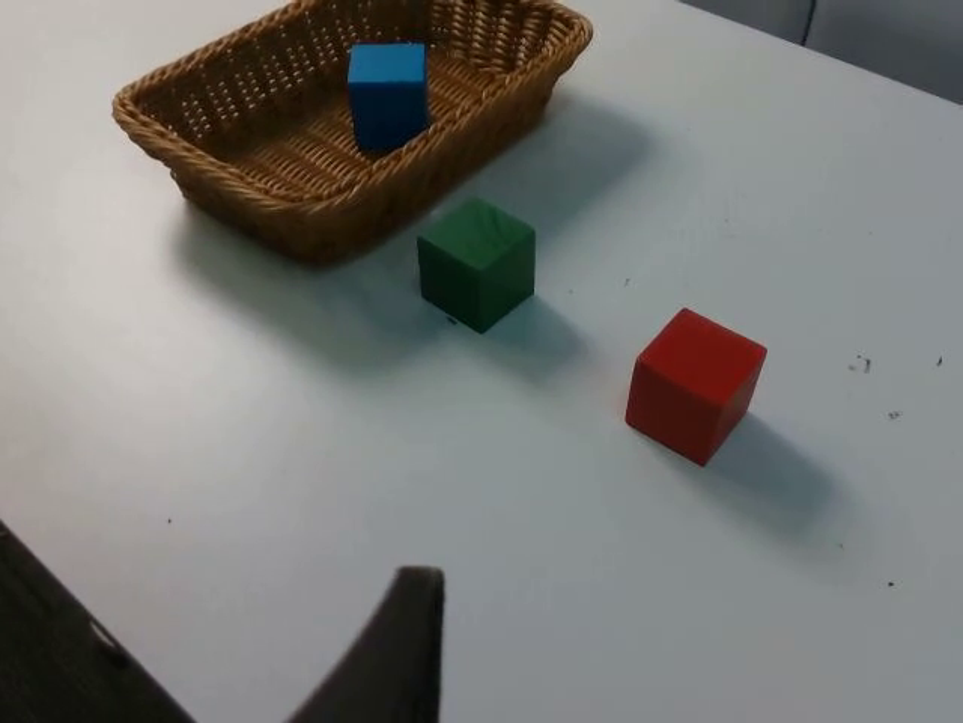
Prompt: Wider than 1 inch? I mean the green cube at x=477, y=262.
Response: Yes.

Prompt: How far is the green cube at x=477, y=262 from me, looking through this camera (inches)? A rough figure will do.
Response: 20 inches.

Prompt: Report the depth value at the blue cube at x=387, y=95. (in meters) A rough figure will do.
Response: 0.61 meters.

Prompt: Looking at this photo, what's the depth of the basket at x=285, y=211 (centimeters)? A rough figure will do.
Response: 51 centimeters.

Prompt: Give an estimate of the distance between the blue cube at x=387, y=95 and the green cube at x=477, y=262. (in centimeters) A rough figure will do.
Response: 17 centimeters.

